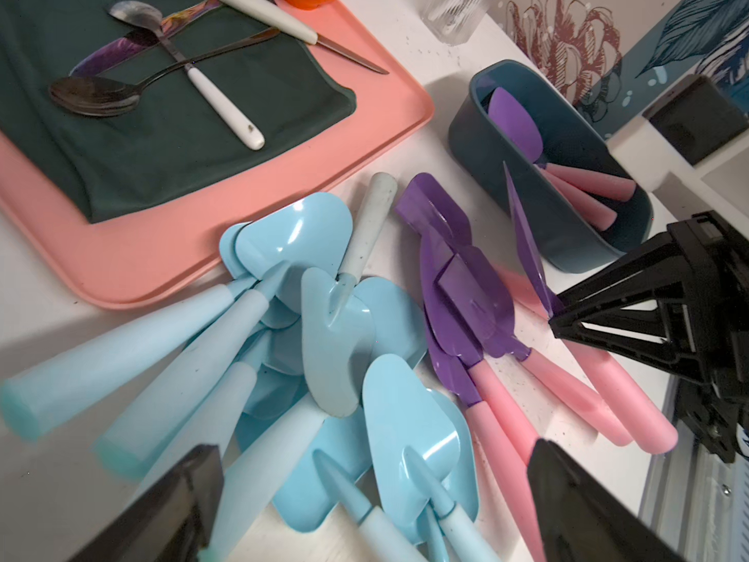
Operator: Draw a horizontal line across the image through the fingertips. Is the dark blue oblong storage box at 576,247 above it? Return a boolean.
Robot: True.
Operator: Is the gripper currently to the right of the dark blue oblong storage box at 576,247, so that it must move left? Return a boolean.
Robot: False
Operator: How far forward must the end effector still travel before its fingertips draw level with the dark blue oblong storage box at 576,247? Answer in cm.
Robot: 25.9cm.
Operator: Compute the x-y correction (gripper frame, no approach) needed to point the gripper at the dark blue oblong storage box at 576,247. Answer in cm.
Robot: 20.4cm to the right and 6.1cm down.
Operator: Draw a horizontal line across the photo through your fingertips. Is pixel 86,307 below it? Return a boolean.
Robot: False.
